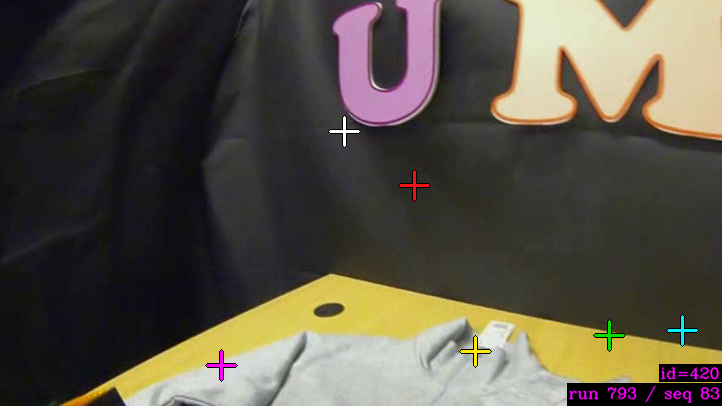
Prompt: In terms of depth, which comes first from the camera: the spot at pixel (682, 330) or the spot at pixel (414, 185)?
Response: The spot at pixel (682, 330)

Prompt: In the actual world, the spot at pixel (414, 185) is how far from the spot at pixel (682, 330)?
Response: 53.3 centimetres

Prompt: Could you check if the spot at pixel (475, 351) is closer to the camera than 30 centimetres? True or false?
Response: False

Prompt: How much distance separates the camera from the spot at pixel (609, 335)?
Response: 46.9 centimetres

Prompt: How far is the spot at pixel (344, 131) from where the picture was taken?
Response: 80.1 centimetres

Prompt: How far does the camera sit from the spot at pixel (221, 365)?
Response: 48.1 centimetres

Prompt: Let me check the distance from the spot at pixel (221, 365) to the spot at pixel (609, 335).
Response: 58.8 centimetres

